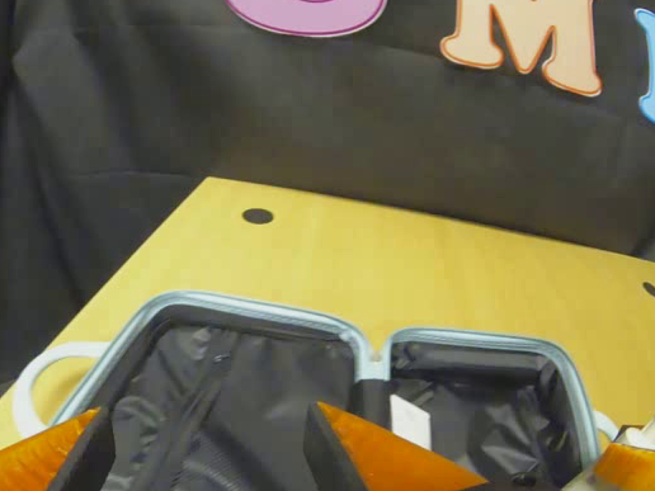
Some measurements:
**Depth reading at pixel (0,100)?**
0.515 metres

**Depth reading at pixel (342,404)?**
0.312 metres

**Depth reading at pixel (248,211)?**
0.686 metres

**Depth reading at pixel (282,378)?**
0.334 metres

**Depth reading at pixel (173,10)?**
0.551 metres

**Depth reading at pixel (307,222)?**
0.682 metres

**Does pixel (361,20) sit beyond the 0.3 metres mark from the camera? True or false?**
true

